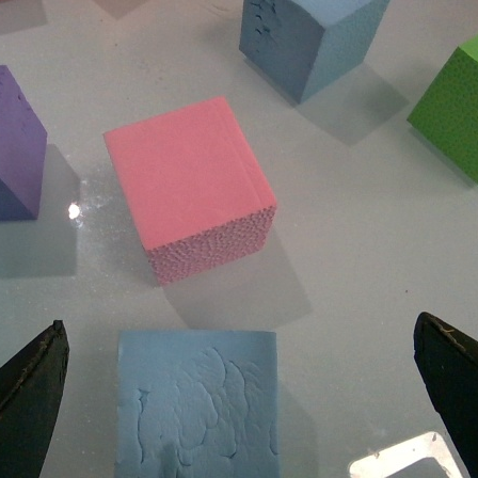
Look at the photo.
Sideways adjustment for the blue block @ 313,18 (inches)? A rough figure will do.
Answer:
Right: 2 in
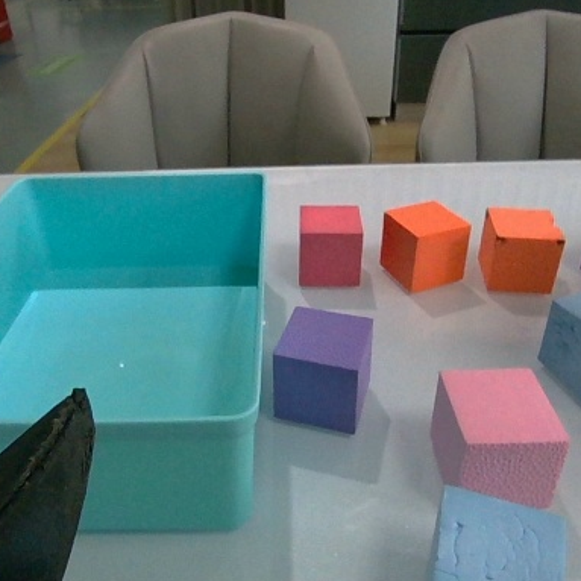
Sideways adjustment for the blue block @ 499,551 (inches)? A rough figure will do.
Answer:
Right: 4 in
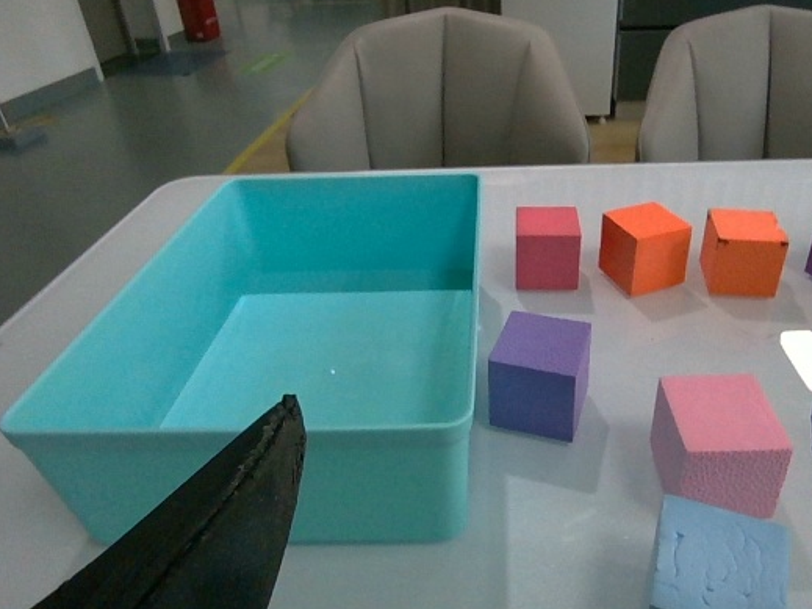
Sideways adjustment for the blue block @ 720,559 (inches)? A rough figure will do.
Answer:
Right: 4 in
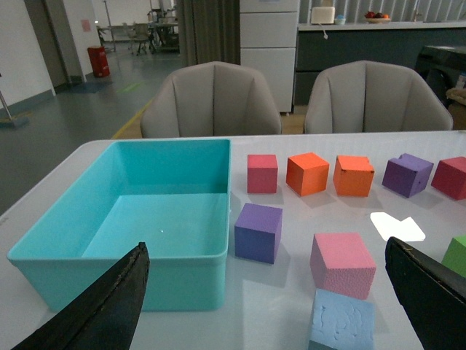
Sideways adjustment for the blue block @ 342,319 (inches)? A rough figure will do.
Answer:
Right: 4 in
